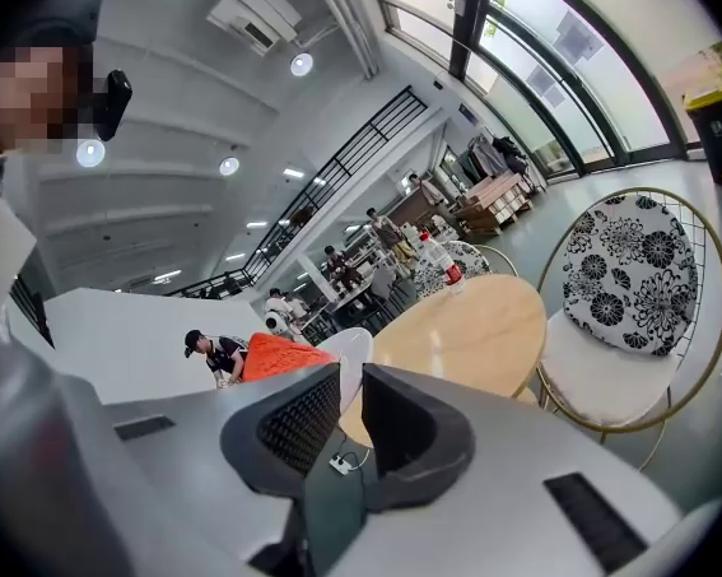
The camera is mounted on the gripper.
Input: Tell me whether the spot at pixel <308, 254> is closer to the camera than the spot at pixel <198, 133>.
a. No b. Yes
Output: a
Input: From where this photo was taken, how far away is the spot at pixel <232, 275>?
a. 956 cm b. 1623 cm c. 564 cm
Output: c
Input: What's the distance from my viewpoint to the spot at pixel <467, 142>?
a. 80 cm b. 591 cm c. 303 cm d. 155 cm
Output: c
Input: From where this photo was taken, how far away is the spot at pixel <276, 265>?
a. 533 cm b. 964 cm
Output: a
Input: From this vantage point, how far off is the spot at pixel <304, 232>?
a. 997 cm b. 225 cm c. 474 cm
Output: c
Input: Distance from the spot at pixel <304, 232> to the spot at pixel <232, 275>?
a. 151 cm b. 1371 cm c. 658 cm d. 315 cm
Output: d
